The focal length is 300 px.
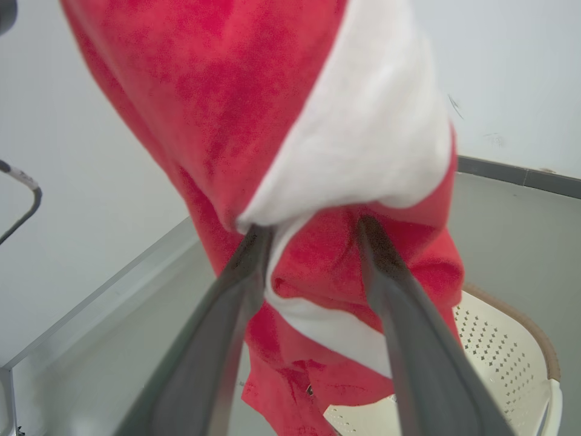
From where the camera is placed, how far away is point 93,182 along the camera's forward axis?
2.010 ft

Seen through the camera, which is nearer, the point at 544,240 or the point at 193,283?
the point at 544,240

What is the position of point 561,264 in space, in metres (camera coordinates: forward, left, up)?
(0.501, -0.472, -0.081)

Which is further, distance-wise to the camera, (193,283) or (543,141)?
(193,283)

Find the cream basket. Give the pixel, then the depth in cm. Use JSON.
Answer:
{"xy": [511, 338], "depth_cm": 34.4}

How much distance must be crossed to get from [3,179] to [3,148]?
5.7 centimetres

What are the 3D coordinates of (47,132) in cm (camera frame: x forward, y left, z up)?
(53.4, 43.1, 15.2)

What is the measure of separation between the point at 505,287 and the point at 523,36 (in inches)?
16.26

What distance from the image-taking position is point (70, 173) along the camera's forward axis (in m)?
0.584

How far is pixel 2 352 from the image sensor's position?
66.7 centimetres

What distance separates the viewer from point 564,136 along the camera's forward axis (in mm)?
505

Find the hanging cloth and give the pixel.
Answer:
[275,120]

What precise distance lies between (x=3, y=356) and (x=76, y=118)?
1.882ft

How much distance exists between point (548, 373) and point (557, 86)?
44.7 centimetres

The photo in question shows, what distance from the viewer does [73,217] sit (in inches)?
24.36

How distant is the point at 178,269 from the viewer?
775mm

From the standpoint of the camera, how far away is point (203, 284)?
721 millimetres

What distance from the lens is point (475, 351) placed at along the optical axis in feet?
1.325

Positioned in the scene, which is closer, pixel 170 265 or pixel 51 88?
pixel 51 88
